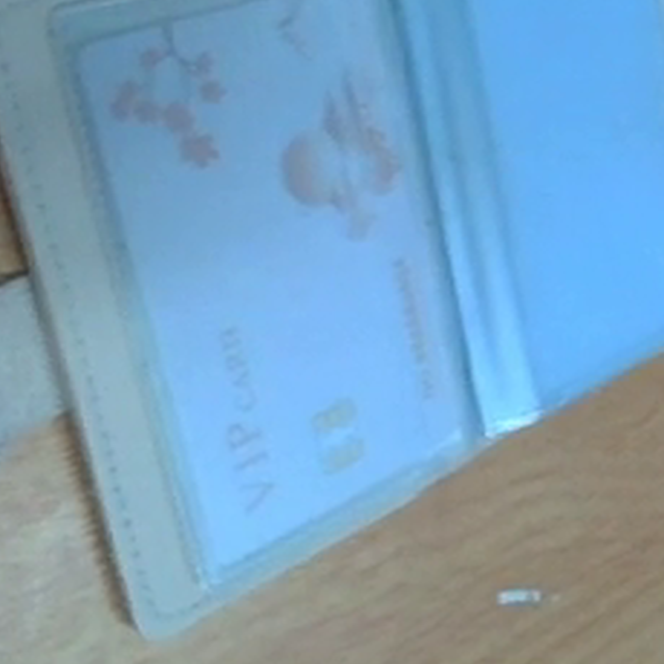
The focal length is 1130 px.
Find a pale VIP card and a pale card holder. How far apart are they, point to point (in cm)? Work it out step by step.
Pale VIP card: at (246, 125), depth: about 18.0 cm
Pale card holder: at (368, 183), depth: about 19.5 cm
Offset across the image: about 2.1 cm
Depth offset = 19.5 - 18.0 = 1.5 cm
Total distance = sqrt(offset across the image^2 + depth offset^2) = sqrt(2.1^2 + 1.5^2) = 2.6 cm
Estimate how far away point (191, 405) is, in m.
0.177
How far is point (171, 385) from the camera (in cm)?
17.5
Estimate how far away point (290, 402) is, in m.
0.188
